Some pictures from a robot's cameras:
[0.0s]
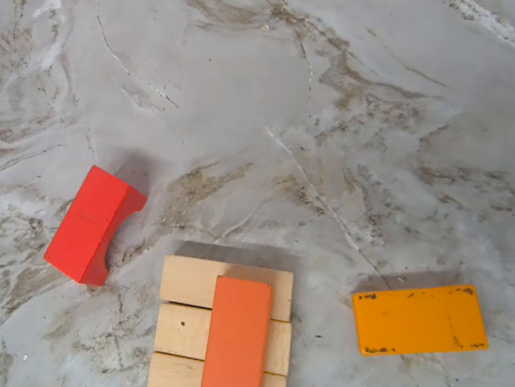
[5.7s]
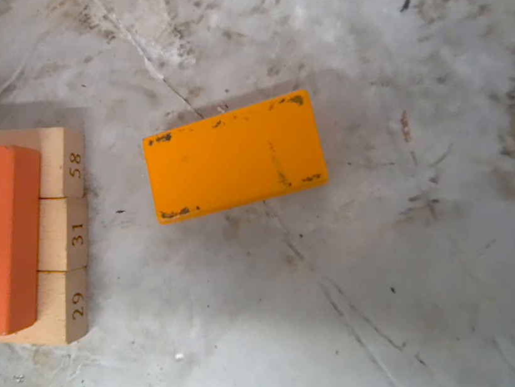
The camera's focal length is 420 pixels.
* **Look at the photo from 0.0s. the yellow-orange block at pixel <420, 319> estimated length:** 6 centimetres.
